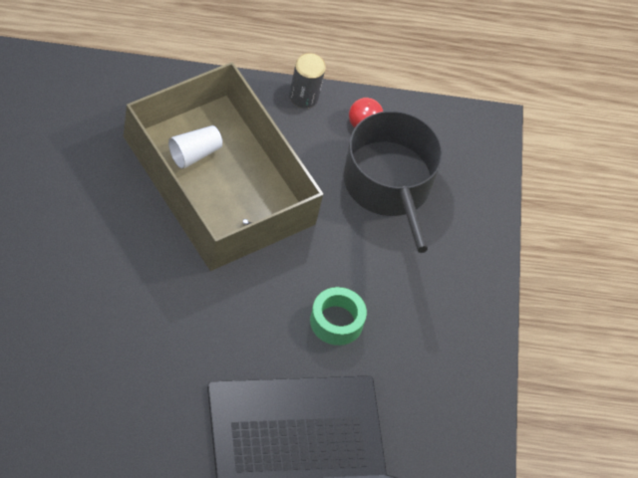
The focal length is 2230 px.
Operator: am i right that point (153, 41) is further from camera than the can at (307, 80)
A) Yes
B) No
Robot: A)
Operator: Which one is closer to the lens, point (470, 450) or point (549, 241), in this image?
A) point (470, 450)
B) point (549, 241)
Robot: A)
Operator: How far is the cup at (194, 145) from me, looking through this camera?
A) 1.47 meters
B) 0.81 meters
C) 4.75 meters
D) 2.64 meters
Robot: C)
Operator: How far is the pot at (393, 166) from me, looking through this camera?
A) 7.82 meters
B) 12.57 meters
C) 4.87 meters
Robot: C)
Operator: Estimate depth: point (342, 458).
A) 44.96 meters
B) 20.82 meters
C) 4.46 meters
D) 9.64 meters
Robot: C)
